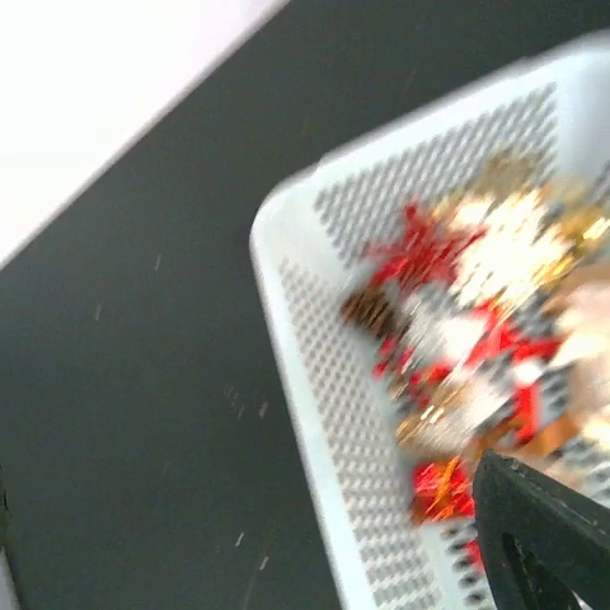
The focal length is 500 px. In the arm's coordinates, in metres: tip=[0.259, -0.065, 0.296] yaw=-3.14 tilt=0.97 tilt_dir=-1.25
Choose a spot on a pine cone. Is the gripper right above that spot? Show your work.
Pine cone: pixel (367, 308)
Spot straight below the gripper: (420, 529)
Gap right in the image ≈ -0.015 m
Gap up in the image ≈ 0.152 m
Image right, in the arm's axes = (cos(yaw), sin(yaw)) = (cos(-3.14), sin(-3.14)) = (-1.000, -0.002)
Image up, in the arm's axes = (-sin(yaw), cos(yaw)) = (0.002, -1.000)
Move = gap right · image right + gap up · image up = -0.015 · (-1.000, -0.002) + 0.152 · (0.002, -1.000) = (0.015, -0.152) m
Goal = tip + move = (0.259, -0.065) + (0.015, -0.152) = (0.274, -0.217) m
Distance to move = √(0.015² + (-0.152)²) = 0.153 m
Lined up (within 0.02 m)? 0.153 ≥ 0.02, so no
